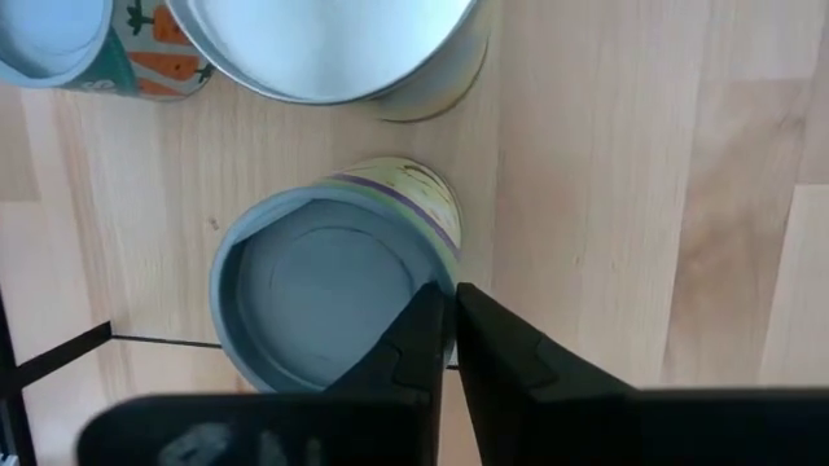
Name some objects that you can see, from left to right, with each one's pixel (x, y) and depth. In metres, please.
- carrot print canister: [130, 48]; 0.139 m
- carrot print canister: [303, 285]; 0.112 m

